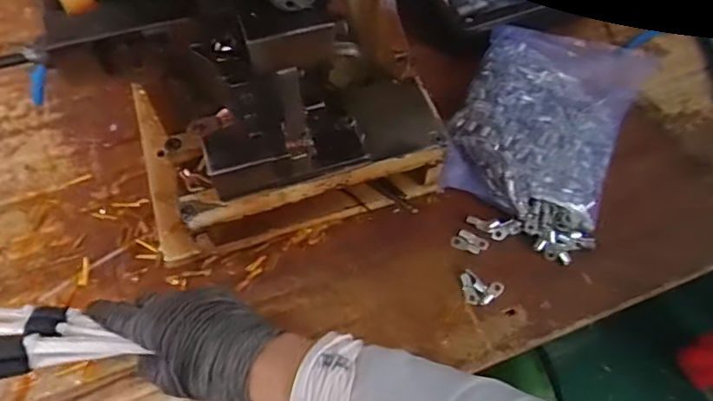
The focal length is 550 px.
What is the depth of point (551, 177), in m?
0.538
